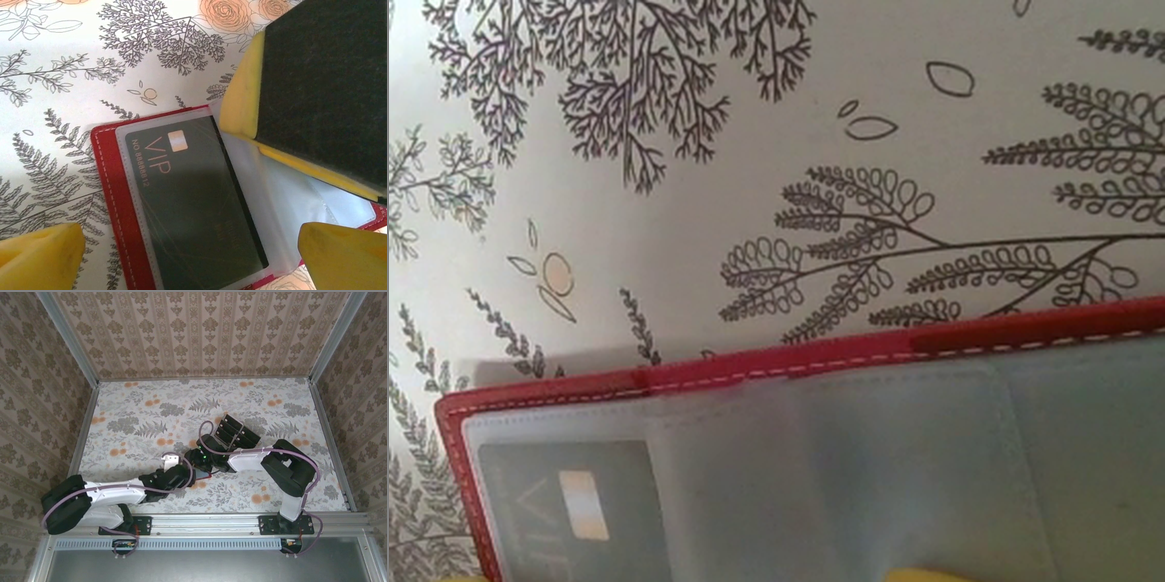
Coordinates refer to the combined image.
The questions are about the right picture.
Prompt: Say how much deeper the surface at x=653, y=91 sits than the surface at x=1120, y=568.
Response: 1.0 inches

Prompt: Work out how far the surface at x=1063, y=242 is from the camera's viewpoint.
Options: 3.2 inches | 1.5 inches
Response: 3.2 inches

Prompt: What's the distance to the surface at x=738, y=276 from the camera position?
Options: 7.6 inches | 4.2 inches
Response: 4.2 inches

